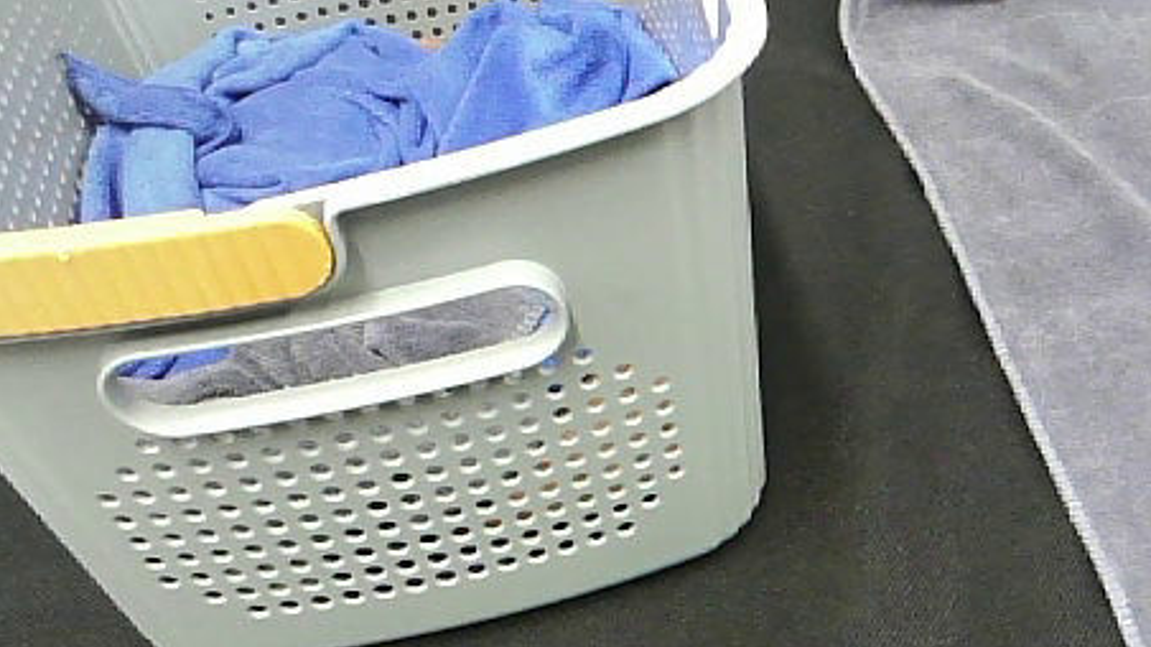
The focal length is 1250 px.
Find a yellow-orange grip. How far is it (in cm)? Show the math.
Location: (138, 276)
Edges: (124, 220), (136, 324)
Span in pixels = sqrt((136 - 124)^2 + (324 - 220)^2) = 105 px
Physical span: about 2.5 cm
Depth = focal length * physical span / span in pixels = 1250 * 2.5 / 105 = 29.8 cm
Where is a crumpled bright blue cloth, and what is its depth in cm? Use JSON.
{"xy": [362, 82], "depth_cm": 53.4}
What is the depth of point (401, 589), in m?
0.411
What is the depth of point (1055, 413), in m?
0.487
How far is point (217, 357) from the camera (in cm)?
36.6
